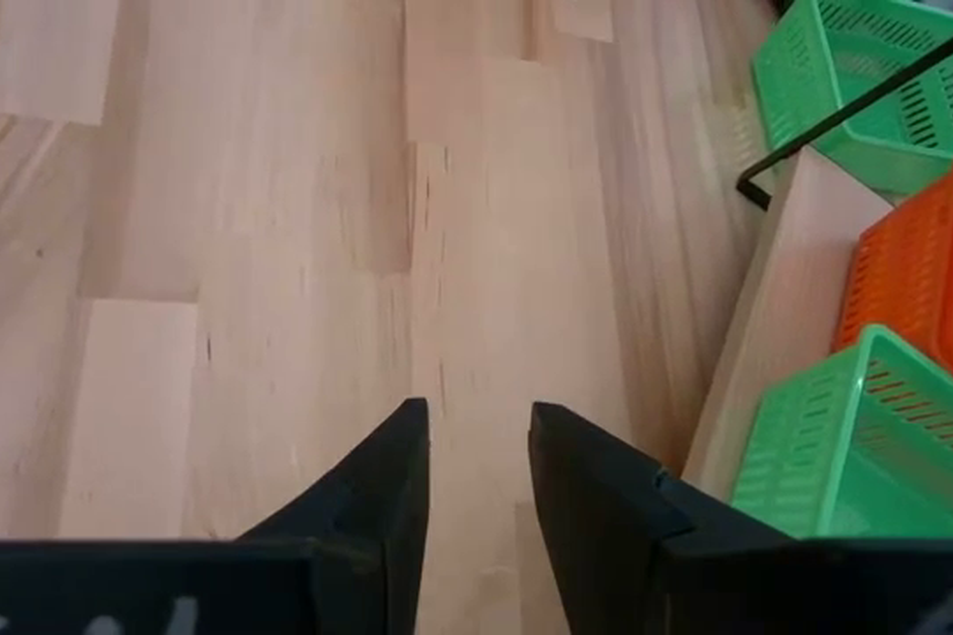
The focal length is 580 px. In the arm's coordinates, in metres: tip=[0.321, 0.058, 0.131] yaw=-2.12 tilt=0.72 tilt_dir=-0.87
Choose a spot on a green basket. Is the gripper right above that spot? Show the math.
Green basket: at (872, 450)
Going straight down, the gripper lands at: (363, 466)
Gap right in the picture ≈ 0.222 m
Gap up in the picture ≈ 0.008 m
Picture right, in the arm's axes = (cos(yaw), sin(yaw)) = (cos(-2.12), sin(-2.12)) = (-0.522, -0.853)
Picture up, in the arm's axes = (-sin(yaw), cos(yaw)) = (0.853, -0.522)
Move = gap right × picture right + gap up × picture up = 0.222 × (-0.522, -0.853) + 0.008 × (0.853, -0.522) = (-0.109, -0.194) m
New position = tip + move = (0.321, 0.058) + (-0.109, -0.194) = (0.212, -0.136) m
Distance to move = √((-0.109)² + (-0.194)²) = 0.223 m
Lined up (within 0.02 m)? 0.223 ≥ 0.02, so no
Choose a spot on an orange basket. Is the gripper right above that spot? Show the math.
Orange basket: at (923, 279)
Going straight down, the gripper lands at: (363, 466)
Gap right in the picture ≈ 0.219 m
Gap up in the picture ≈ 0.075 m
Picture right, in the arm's axes = (cos(yaw), sin(yaw)) = (cos(-2.12), sin(-2.12)) = (-0.522, -0.853)
Picture up, in the arm's axes = (-sin(yaw), cos(yaw)) = (0.853, -0.522)
Move = gap right × picture right + gap up × picture up = 0.219 × (-0.522, -0.853) + 0.075 × (0.853, -0.522) = (-0.050, -0.226) m
New position = tip + move = (0.321, 0.058) + (-0.050, -0.226) = (0.271, -0.168) m
Distance to move = √((-0.050)² + (-0.226)²) = 0.231 m
Lined up (within 0.02 m)? 0.231 ≥ 0.02, so no
